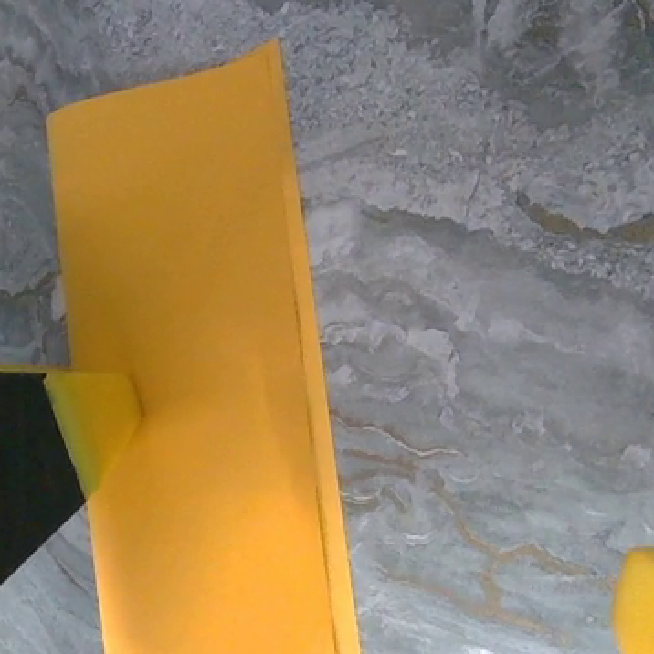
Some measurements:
> sideways offset the orange-yellow paper at (223, 569) vs gripper
1.8 centimetres to the left
> How far forward of the tool tip is the orange-yellow paper at (223, 569), along the tool axis?
10.0 centimetres
